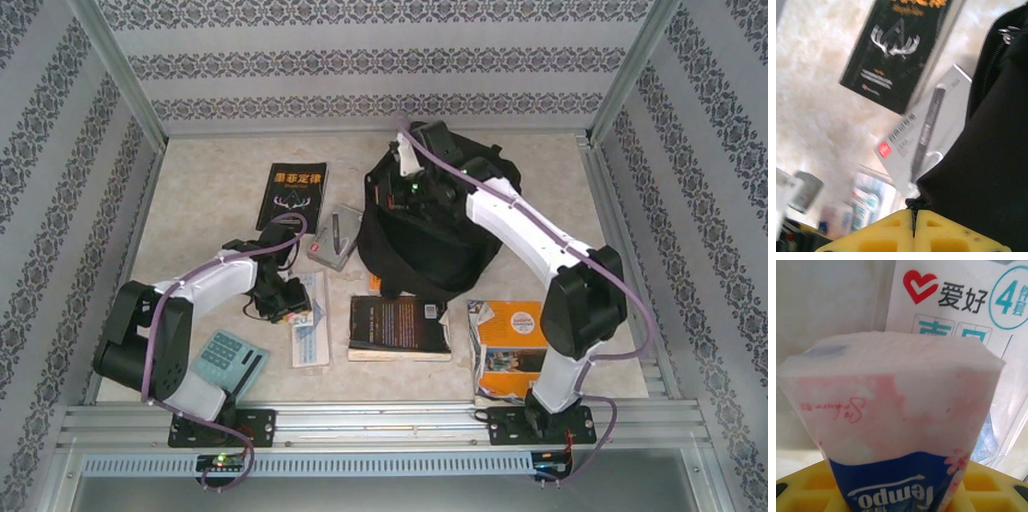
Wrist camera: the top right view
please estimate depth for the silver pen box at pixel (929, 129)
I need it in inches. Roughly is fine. About 12 inches.
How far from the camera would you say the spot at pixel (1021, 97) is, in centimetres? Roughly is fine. Depth: 20 centimetres.
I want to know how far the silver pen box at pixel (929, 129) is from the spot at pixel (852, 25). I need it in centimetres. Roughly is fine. approx 26 centimetres
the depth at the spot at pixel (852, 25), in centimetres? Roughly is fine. 44 centimetres.
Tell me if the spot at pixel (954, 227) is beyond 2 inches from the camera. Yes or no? yes
